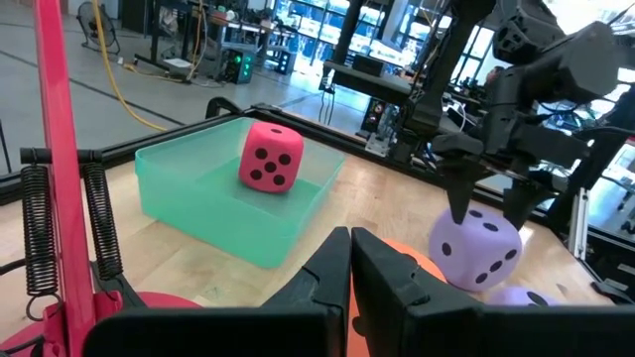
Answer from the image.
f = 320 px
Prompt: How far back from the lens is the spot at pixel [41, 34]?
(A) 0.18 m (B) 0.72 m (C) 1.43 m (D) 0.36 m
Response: (A)

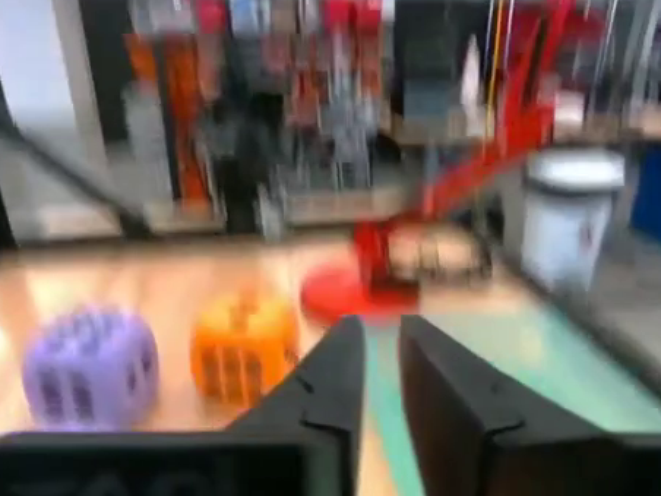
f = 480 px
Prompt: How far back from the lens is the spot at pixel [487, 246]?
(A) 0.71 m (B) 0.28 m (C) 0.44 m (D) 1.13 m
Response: (A)

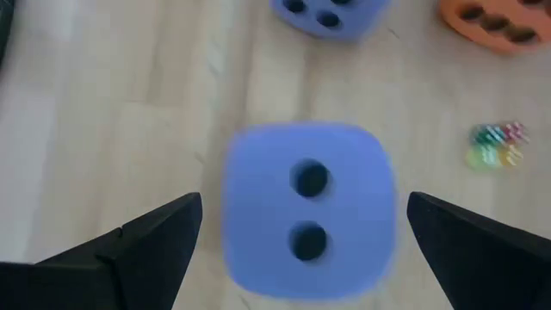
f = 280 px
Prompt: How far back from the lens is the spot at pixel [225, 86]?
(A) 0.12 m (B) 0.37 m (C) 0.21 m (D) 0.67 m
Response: (C)

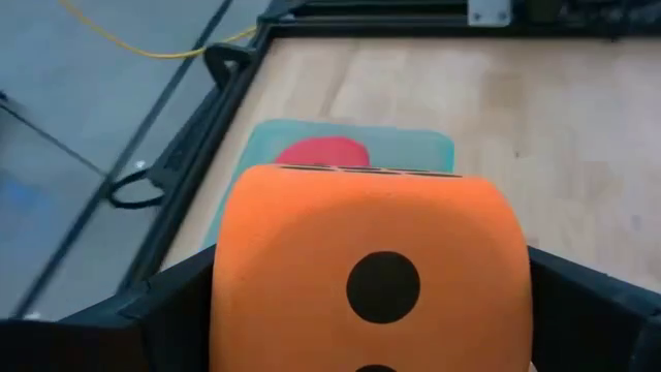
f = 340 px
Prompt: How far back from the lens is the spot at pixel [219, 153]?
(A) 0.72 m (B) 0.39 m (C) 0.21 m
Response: (B)

